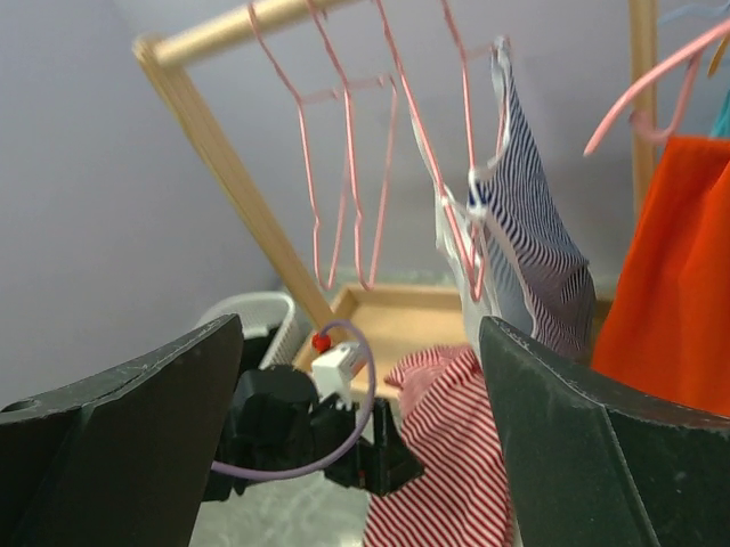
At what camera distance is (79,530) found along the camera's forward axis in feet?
0.241

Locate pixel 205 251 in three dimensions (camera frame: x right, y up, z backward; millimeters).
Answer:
(-369, 44, -985)

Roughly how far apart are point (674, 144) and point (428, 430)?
0.441 m

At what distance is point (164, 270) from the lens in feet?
2.963

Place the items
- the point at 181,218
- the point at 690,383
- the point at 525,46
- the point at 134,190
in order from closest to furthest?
the point at 690,383, the point at 525,46, the point at 134,190, the point at 181,218

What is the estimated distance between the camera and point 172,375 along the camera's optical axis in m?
0.101

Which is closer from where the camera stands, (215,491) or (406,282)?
(215,491)

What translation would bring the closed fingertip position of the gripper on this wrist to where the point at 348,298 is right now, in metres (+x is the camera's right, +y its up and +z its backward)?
(-0.046, -0.036, -0.766)

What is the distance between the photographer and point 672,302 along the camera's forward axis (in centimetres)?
34.9

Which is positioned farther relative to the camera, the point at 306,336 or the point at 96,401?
the point at 306,336

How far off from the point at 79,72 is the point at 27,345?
1.536 ft

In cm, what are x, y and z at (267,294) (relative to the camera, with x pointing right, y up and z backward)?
(-22.2, -4.9, -94.0)

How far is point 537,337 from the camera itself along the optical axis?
1.410 ft

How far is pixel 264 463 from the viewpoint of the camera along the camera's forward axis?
0.422 m

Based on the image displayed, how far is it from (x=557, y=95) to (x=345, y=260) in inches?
22.97

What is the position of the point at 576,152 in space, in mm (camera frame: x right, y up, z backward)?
(296, 174, -650)

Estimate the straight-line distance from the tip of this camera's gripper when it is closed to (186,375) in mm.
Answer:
58

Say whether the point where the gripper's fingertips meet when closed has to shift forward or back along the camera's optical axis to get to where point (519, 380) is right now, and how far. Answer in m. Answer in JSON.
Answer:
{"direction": "back", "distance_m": 0.040}

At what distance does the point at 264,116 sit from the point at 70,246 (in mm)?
416

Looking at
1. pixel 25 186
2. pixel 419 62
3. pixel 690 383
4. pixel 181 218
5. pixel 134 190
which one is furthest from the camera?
pixel 181 218

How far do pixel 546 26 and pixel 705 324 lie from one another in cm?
41.0

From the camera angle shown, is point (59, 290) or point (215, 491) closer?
point (215, 491)

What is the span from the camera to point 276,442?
0.412 m

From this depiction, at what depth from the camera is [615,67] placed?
0.556 metres

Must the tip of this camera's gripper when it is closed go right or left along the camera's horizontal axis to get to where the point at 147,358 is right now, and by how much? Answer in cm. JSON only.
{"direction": "left", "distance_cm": 4.8}

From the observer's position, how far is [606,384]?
90 millimetres

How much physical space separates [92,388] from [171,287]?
904mm
